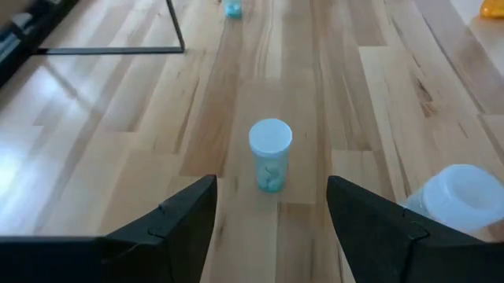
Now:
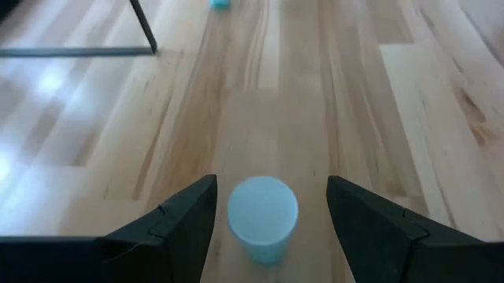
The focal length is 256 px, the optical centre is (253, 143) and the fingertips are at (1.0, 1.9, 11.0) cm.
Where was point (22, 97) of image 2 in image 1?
[81, 84]
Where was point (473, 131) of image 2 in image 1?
[422, 107]
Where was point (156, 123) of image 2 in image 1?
[188, 101]
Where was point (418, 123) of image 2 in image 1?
[383, 102]
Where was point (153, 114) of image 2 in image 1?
[185, 96]
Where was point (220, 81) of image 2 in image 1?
[235, 73]
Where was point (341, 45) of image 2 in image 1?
[329, 47]
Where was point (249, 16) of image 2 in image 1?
[257, 24]
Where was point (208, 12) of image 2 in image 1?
[224, 21]
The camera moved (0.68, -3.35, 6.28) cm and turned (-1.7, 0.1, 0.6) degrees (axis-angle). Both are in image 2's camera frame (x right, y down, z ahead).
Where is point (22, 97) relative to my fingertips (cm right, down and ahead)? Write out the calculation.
Same point in image 1: (81, 84)
Lens distortion: small
With the camera's turn undone = (81, 84) rotated by (1.7, -0.1, -0.6) degrees = (78, 78)
Parallax in x = 78 − 22 = 56 px
Pixels from centre = 78 − 253 = -175 px
Depth = (focal length × move right − pixels from centre × move ahead) / parallax = (256 × 0.68 − (-175) × 6.28) / 56 = (174.08 − (-1099)) / 56 = 1273.08 / 56 = 22.7 cm
Right of the camera ≈ -20.8 cm
Down from the camera ≈ -4.2 cm
From the fingertips = (right, down, depth) − fingertips = (-20.8, -4.2, 22.7) − (1.0, 1.9, 11.0) = (-21.8, -6.1, 11.7) cm
Would closing now pinch that exact spot? no
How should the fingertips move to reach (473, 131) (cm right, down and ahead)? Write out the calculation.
Same point in image 1: (422, 107)
Lens distortion: small
With the camera's turn undone = (422, 107) rotated by (1.7, -0.1, -0.6) degrees = (422, 97)
Parallax in x = 422 − 473 = -51 px
Pixels from centre = 422 − 253 = 169 px
Depth = (focal length × move right − pixels from centre × move ahead) / parallax = (256 × 0.68 − 169 × 6.28) / (-51) = (174.08 − 1061.32) / (-51) = -887.24 / (-51) = 17.4 cm
Right of the camera ≈ 15.2 cm
Down from the camera ≈ -0.8 cm
From the fingertips = (right, down, depth) − fingertips = (15.2, -0.8, 17.4) − (1.0, 1.9, 11.0) = (14.2, -2.7, 6.4) cm
Would closing now pinch that exact spot? no
